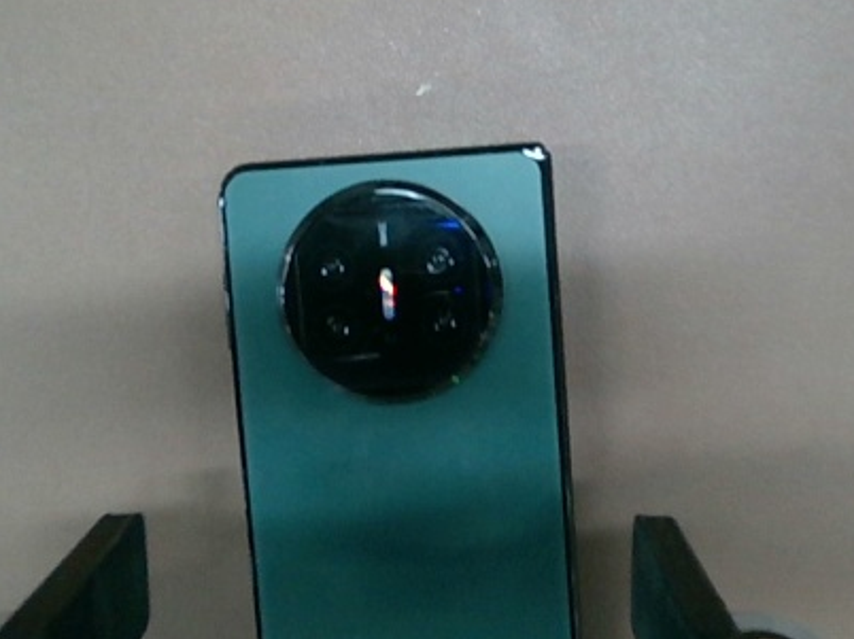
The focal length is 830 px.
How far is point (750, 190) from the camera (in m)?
0.181
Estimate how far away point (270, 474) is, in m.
0.173
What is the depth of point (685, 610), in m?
0.117
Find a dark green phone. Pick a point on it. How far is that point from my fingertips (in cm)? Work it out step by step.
Where the fingertips would meet: pixel (390, 534), depth ≈ 16.4 cm
Dark green phone: pixel (389, 287), depth ≈ 16.8 cm
Forward = object depth - fingertip depth = 16.8 - 16.4 = 0.4 cm
Right of the fingertips ≈ 0.0 cm
Down from the fingertips ≈ -4.9 cm
Straight-line distance = sqrt(forward^2 + right^2 + down^2) = sqrt(0.4^2 + 0.0^2 + (-4.9)^2) = 4.9 cm
